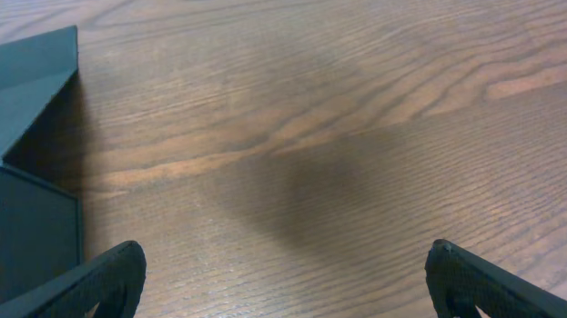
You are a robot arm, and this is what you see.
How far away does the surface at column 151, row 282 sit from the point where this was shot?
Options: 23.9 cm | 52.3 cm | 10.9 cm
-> 23.9 cm
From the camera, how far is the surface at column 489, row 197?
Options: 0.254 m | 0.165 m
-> 0.254 m
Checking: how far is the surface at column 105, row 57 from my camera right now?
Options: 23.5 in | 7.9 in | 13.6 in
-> 13.6 in
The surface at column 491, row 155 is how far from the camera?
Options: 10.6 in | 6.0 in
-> 10.6 in
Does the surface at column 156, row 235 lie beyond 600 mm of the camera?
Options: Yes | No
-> No
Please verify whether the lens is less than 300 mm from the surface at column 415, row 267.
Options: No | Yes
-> Yes
